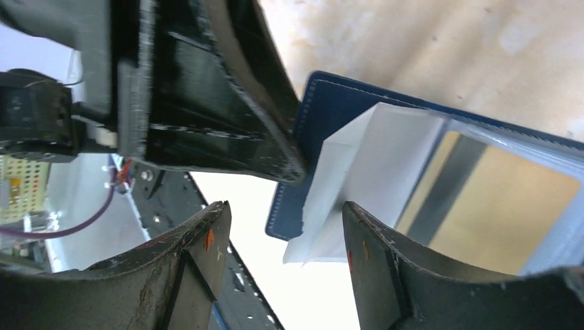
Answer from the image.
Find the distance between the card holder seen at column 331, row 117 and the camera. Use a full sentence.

The distance between the lens and the card holder seen at column 331, row 117 is 145 mm.

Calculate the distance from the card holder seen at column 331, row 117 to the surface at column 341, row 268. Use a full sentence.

The distance from the card holder seen at column 331, row 117 to the surface at column 341, row 268 is 112 mm.

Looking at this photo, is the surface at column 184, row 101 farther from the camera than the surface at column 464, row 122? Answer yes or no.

no

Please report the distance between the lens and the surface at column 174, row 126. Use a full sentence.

The distance from the camera to the surface at column 174, row 126 is 124 mm.

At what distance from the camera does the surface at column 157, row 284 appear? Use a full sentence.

In camera coordinates, the surface at column 157, row 284 has a depth of 69 mm.

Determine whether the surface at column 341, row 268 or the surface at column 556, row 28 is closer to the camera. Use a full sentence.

Comparing the surface at column 341, row 268 and the surface at column 556, row 28, the smaller distance from the camera belongs to the surface at column 556, row 28.

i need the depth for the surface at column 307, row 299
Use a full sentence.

From the lens, the surface at column 307, row 299 is about 224 mm away.

